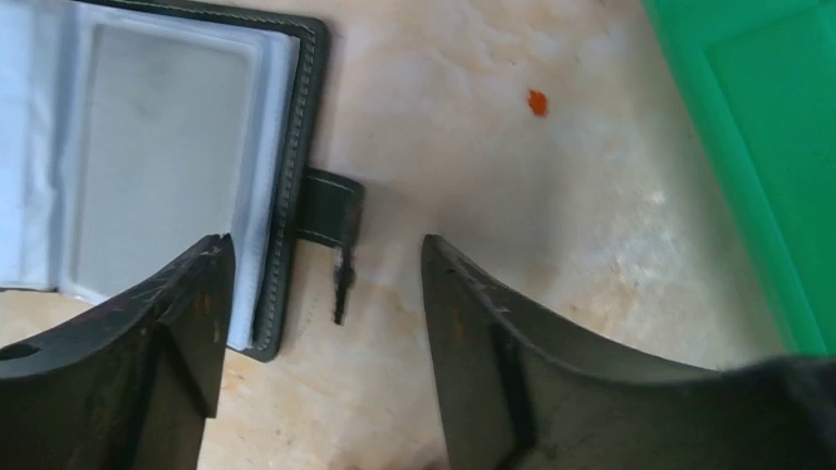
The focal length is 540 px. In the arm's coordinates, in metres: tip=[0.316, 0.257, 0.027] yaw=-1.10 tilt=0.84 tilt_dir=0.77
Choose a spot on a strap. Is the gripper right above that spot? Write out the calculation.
Strap: pixel (333, 194)
Going straight down, the gripper lands at: (335, 240)
Offset right in the picture ≈ 0.000 m
Offset up in the picture ≈ 0.013 m
Picture right, in the arm's axes = (cos(yaw), sin(yaw)) = (cos(-1.10), sin(-1.10)) = (0.454, -0.891)
Picture up, in the arm's axes = (-sin(yaw), cos(yaw)) = (0.891, 0.454)
Move = offset right × picture right + offset up × picture up = 0.000 × (0.454, -0.891) + 0.013 × (0.891, 0.454) = (0.012, 0.006) m
New position = tip + move = (0.316, 0.257) + (0.012, 0.006) = (0.328, 0.263) m
Distance to move = √(0.012² + 0.006²) = 0.013 m
Lined up (within 0.02 m)? 0.013 < 0.02, so yes
